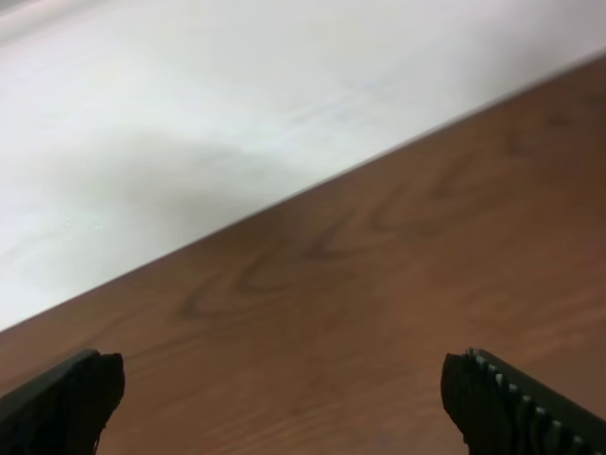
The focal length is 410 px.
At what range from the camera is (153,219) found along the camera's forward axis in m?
0.547

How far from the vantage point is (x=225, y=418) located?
485 millimetres

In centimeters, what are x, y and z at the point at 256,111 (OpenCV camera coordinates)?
(-5.6, -13.7, 48.6)

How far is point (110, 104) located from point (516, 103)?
609 mm

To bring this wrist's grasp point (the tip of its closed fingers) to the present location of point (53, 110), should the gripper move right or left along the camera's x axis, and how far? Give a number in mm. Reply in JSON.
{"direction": "left", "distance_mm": 232}

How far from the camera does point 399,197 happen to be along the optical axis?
0.613m

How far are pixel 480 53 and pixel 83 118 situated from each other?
0.518 meters

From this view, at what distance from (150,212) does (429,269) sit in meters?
0.376

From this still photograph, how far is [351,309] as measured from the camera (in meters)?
0.535

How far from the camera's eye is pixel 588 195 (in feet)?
1.884

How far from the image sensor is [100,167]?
0.447 metres

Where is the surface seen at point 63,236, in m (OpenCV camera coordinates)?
(-0.302, 0.012, 0.500)

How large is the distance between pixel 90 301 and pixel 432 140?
57.9 centimetres

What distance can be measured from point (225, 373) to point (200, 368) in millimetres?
35

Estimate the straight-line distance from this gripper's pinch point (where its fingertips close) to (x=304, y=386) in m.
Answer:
0.428

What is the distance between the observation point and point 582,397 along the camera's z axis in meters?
0.451

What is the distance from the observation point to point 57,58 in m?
0.344

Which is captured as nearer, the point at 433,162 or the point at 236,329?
the point at 236,329

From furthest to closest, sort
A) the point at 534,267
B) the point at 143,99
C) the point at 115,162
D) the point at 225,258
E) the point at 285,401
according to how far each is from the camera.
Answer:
the point at 225,258 > the point at 534,267 > the point at 285,401 > the point at 115,162 > the point at 143,99

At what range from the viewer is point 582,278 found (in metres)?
0.517

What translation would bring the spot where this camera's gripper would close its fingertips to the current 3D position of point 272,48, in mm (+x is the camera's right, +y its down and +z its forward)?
(-28, -222, 336)

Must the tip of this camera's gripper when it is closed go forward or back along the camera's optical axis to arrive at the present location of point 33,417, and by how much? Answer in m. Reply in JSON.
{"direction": "back", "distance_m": 0.029}

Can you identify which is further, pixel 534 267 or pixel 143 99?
pixel 534 267

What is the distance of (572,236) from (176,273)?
543 millimetres

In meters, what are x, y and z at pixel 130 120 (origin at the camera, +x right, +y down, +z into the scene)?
(-0.181, -0.112, 0.420)

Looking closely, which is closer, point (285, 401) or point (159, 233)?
point (285, 401)

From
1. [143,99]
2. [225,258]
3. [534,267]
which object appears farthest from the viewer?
[225,258]
